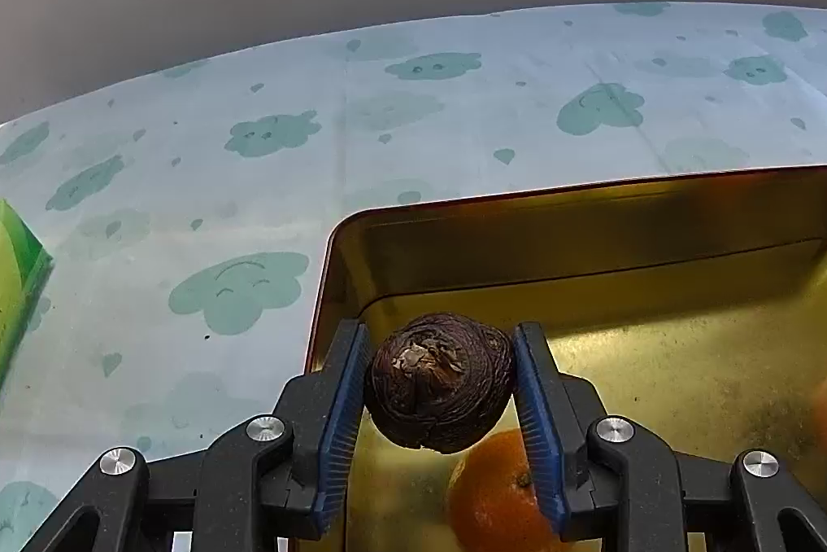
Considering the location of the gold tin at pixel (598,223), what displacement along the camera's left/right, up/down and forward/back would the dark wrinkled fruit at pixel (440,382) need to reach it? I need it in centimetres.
right: 5.9cm, then up: 3.1cm, then forward: 7.4cm

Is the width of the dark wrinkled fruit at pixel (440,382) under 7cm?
yep

